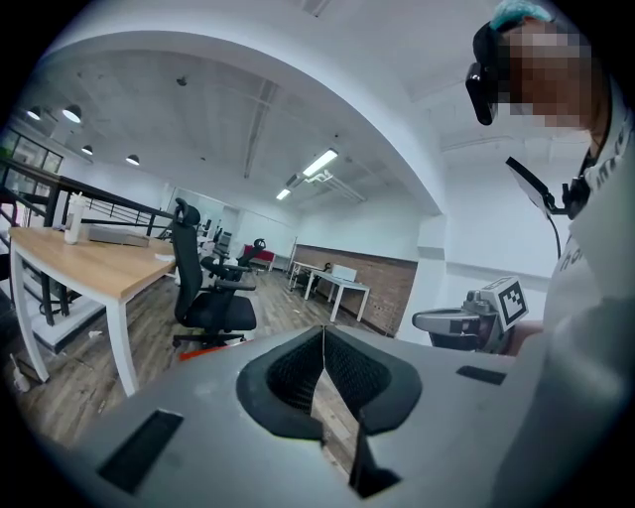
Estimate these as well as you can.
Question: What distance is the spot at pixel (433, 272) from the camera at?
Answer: 190.1 cm.

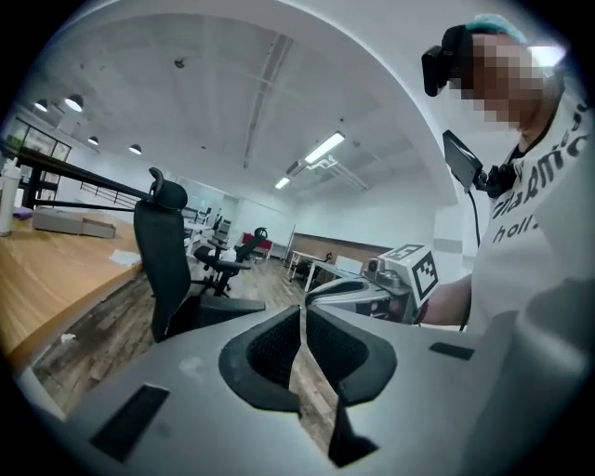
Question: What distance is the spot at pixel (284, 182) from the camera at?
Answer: 455.7 cm.

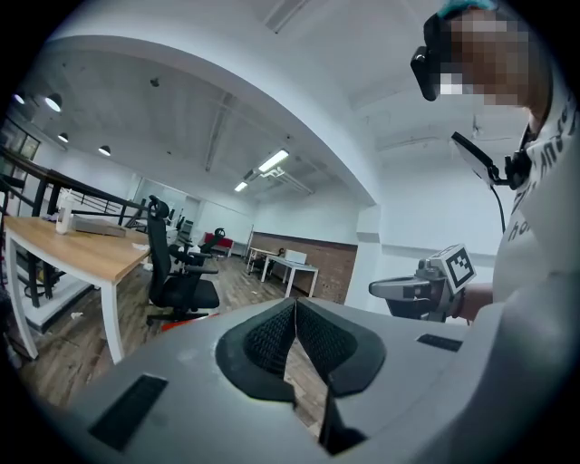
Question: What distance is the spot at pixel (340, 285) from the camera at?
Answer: 261.8 cm.

